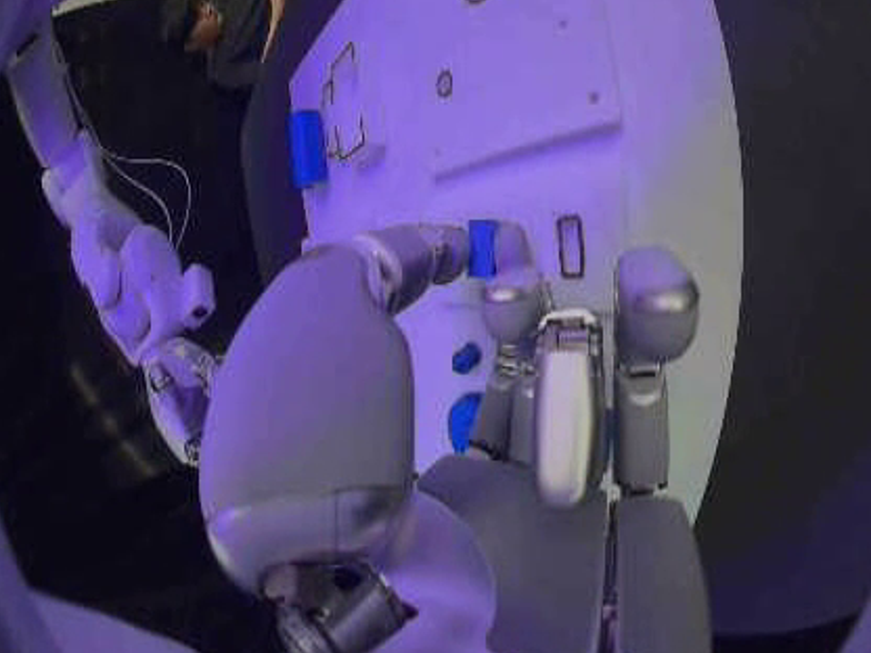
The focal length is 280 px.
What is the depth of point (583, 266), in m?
0.12
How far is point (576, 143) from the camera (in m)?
0.12
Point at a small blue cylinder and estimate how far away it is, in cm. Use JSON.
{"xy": [304, 126], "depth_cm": 23.4}
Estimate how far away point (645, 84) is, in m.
0.09
